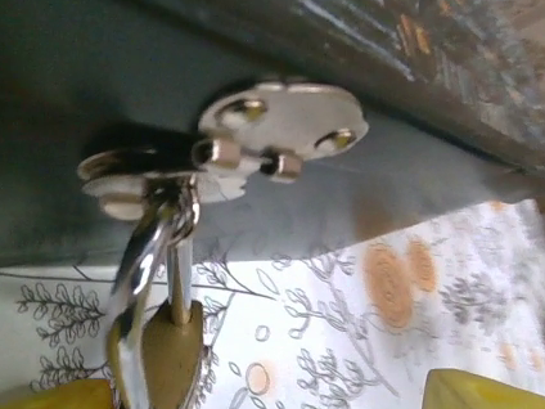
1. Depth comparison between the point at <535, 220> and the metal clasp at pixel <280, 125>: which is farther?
The point at <535, 220>
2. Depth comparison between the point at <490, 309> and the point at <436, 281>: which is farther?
The point at <490, 309>
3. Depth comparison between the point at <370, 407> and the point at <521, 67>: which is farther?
The point at <370, 407>
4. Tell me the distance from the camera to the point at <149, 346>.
9.8 centimeters
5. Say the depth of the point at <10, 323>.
9.9 centimeters
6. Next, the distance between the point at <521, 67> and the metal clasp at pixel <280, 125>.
10.6 centimeters
